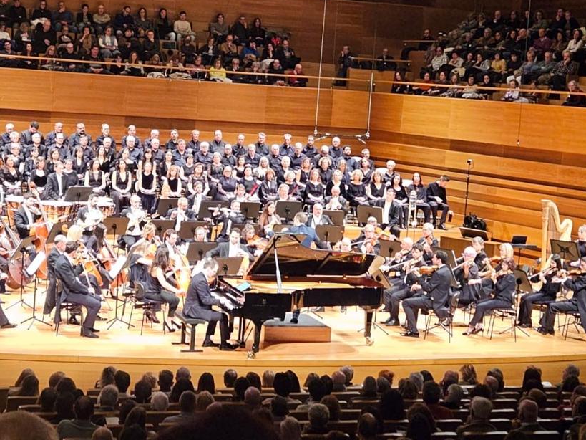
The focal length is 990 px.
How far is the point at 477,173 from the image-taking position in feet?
64.7

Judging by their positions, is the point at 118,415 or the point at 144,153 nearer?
the point at 118,415

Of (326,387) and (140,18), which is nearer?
(326,387)

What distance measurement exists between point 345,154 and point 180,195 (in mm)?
4048

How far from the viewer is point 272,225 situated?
1435 centimetres

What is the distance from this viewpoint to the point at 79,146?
16873 mm

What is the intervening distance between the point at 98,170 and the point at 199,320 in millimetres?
6263

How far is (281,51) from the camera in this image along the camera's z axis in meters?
21.9

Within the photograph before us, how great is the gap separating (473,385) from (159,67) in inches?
498

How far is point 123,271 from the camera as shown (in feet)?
42.7

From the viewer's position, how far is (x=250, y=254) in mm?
12733

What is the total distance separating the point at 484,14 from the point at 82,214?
12.3 meters

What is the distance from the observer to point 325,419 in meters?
6.43

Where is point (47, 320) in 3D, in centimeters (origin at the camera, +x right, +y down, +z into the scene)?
(-291, 119, 1169)

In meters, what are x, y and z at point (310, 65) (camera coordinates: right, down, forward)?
(0.40, -3.62, 23.25)

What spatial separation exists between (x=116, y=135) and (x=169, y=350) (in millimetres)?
10536

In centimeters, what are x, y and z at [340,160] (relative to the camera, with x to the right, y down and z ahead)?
(87, -110, 1829)

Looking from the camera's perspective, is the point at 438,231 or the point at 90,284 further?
the point at 438,231

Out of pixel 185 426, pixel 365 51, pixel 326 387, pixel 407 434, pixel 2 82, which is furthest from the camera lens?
pixel 365 51

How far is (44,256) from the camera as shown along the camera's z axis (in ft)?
38.4

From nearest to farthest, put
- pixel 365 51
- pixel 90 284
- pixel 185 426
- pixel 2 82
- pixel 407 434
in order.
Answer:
1. pixel 185 426
2. pixel 407 434
3. pixel 90 284
4. pixel 2 82
5. pixel 365 51

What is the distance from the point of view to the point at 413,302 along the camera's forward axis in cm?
1242

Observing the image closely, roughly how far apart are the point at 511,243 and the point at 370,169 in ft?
10.2
